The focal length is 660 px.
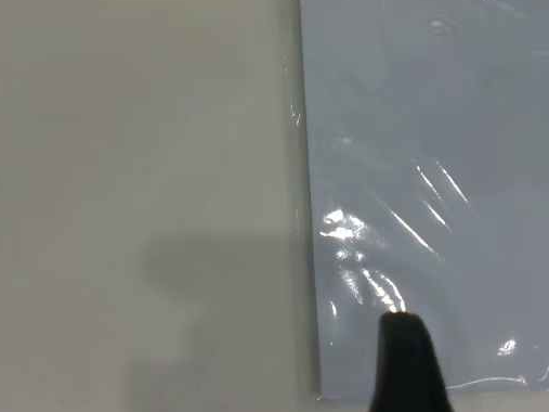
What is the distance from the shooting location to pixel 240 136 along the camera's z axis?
35.1cm

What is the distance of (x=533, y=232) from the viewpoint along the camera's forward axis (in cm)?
34.5

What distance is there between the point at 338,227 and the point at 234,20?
12.4cm

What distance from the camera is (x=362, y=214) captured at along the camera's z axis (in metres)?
0.346

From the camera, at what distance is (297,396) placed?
0.338 metres

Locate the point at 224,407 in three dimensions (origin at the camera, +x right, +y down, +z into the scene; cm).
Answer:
(-2.5, 10.2, 33.7)

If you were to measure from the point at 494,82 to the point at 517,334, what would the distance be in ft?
0.435

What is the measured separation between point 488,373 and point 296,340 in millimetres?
100

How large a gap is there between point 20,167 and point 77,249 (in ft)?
0.170

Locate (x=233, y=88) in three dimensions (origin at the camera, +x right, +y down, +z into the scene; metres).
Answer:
(-0.022, -0.063, 0.353)

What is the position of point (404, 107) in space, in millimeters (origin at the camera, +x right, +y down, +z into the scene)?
(69, -52, 351)

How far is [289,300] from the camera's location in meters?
0.343

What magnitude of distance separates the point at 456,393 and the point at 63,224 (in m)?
0.219

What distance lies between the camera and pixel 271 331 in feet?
1.118

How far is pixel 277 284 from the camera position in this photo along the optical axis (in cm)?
34.3

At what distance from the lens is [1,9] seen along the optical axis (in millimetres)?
356

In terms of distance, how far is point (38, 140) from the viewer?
1.147 ft
